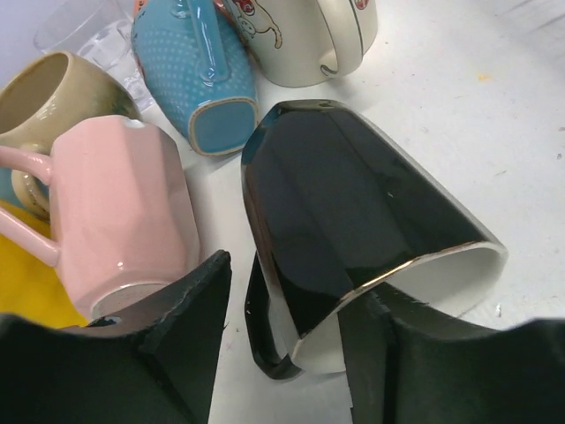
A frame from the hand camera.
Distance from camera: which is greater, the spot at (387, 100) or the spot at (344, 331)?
the spot at (387, 100)
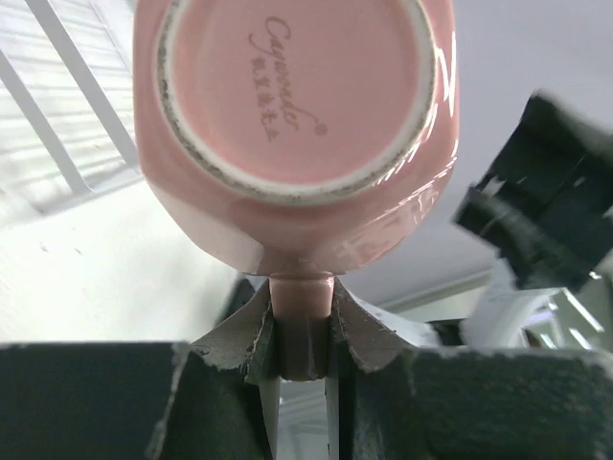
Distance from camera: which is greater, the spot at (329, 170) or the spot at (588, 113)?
the spot at (588, 113)
